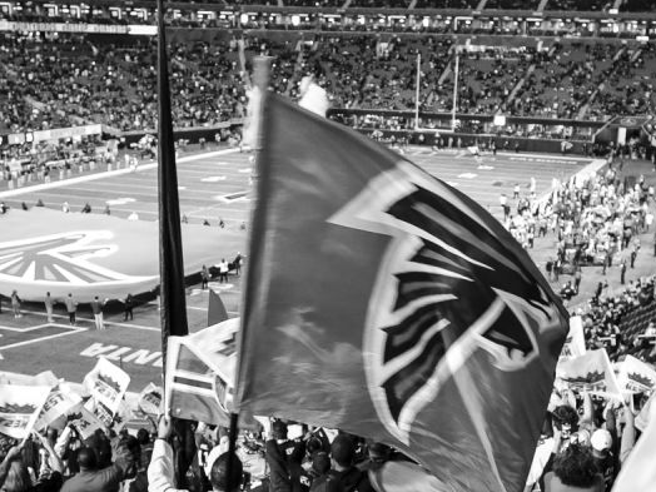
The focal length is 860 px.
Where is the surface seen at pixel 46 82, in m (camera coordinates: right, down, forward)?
(-23.59, -13.91, 69.76)

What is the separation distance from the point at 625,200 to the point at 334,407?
3964 centimetres

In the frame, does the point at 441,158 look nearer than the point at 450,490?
No

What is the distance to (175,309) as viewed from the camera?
315 inches

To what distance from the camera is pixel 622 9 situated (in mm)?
86717

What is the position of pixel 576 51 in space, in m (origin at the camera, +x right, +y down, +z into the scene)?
(21.86, -17.55, 84.19)

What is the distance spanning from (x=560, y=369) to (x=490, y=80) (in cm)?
7234

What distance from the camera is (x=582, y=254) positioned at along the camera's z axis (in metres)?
35.0

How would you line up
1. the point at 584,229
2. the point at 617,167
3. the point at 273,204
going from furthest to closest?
the point at 617,167 → the point at 584,229 → the point at 273,204

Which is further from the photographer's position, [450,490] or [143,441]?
[143,441]

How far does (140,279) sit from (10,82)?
43.9 meters

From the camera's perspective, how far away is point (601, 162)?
2500 inches

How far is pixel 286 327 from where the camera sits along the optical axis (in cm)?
416

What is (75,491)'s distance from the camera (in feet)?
20.4

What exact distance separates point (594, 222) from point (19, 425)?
31126 millimetres

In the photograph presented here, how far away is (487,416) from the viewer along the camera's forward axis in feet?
14.3

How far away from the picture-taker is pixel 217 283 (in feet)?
98.8

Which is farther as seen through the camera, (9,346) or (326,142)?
(9,346)

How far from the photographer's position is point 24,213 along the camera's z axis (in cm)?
4122

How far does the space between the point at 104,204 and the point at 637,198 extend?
25.8 m

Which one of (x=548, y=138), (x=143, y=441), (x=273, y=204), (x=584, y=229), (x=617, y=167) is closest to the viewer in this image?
(x=273, y=204)

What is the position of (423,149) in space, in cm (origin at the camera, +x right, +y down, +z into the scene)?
(726, -765, 7136)

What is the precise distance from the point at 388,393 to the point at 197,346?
2.32 m
